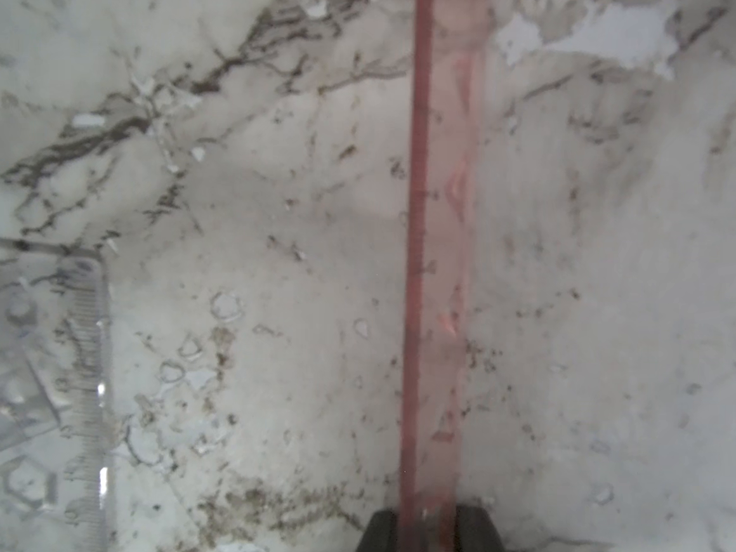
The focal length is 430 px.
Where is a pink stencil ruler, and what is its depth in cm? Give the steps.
Location: (459, 103)
Opposite edges: (406, 296), (466, 298)
Span in pixels = sqrt((466 - 406)**2 + (298 - 296)**2) = 60 px
Actual span ~ 1.2 cm
Distance = focal length * actual span / span in pixels = 430 * 1.2 / 60 = 8.6 cm
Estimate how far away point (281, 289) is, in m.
0.09
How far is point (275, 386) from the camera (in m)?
0.09
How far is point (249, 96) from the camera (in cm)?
8.0
